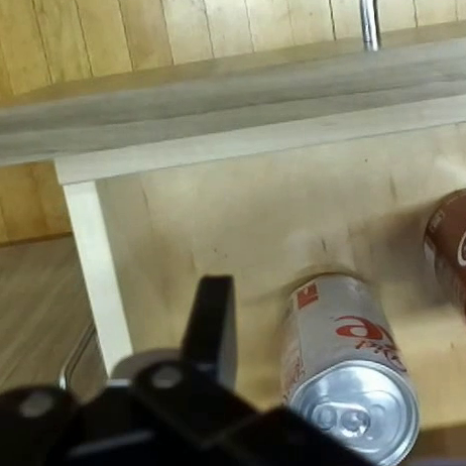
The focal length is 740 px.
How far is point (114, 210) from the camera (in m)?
0.30
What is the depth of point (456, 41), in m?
0.25
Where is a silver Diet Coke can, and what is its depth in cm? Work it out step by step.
Pixel: (344, 376)
Endpoints: (284, 400), (398, 354)
Apparent size = sqrt((398 - 284)^2 + (400 - 354)^2) = 123 px
Physical size ≈ 4.9 cm
Depth = focal length * physical size / apparent size = 740 * 4.9 / 123 = 29.5 cm
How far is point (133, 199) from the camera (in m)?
0.37
